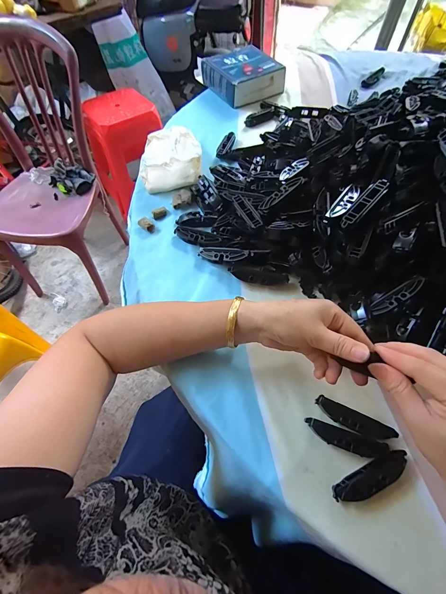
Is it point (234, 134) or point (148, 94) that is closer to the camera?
point (234, 134)

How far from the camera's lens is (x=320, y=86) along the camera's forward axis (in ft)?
2.253

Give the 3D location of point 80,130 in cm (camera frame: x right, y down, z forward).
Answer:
(-51.7, -60.3, 103.2)

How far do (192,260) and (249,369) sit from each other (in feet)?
0.579

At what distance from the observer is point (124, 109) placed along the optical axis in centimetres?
137.0

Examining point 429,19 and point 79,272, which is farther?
point 429,19

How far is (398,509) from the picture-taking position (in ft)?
0.867

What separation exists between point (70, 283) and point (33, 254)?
0.336 m

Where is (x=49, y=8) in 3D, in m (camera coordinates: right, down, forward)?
(-0.762, -1.274, 1.255)

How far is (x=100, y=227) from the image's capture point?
1729 mm

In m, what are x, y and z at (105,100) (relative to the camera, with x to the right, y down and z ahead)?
(-0.575, -0.963, 1.398)

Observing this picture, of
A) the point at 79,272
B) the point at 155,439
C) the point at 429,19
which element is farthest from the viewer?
the point at 429,19

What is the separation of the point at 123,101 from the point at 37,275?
38.53 inches

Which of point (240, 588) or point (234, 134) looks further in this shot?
point (234, 134)

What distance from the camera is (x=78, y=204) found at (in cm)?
107.2

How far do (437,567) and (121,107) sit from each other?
1743mm

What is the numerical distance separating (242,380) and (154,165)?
0.364 m

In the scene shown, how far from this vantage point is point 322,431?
284mm

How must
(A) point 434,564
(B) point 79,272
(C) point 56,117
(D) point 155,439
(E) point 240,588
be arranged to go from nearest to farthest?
(A) point 434,564
(E) point 240,588
(D) point 155,439
(C) point 56,117
(B) point 79,272

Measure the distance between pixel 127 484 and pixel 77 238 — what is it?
1015 mm

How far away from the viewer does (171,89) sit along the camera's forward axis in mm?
2207

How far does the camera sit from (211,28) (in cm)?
181.1

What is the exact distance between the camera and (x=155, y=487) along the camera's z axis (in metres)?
0.302
